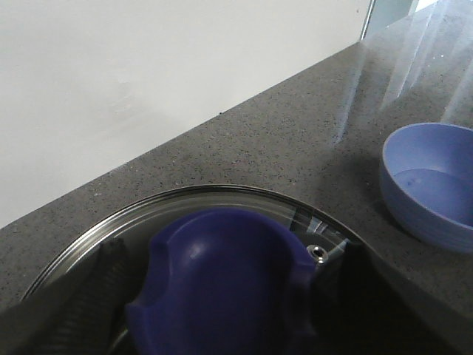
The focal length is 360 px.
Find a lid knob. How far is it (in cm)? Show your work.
Location: (222, 284)
Opposite edges: (145, 281), (301, 281)
Size in the image = 301 - 145 = 156 px
True size ≈ 4.6 cm
Depth = focal length * true size / size in the image = 360 * 4.6 / 156 = 10.6 cm
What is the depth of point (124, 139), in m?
0.406
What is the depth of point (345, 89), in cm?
56.5
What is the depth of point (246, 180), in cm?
41.6
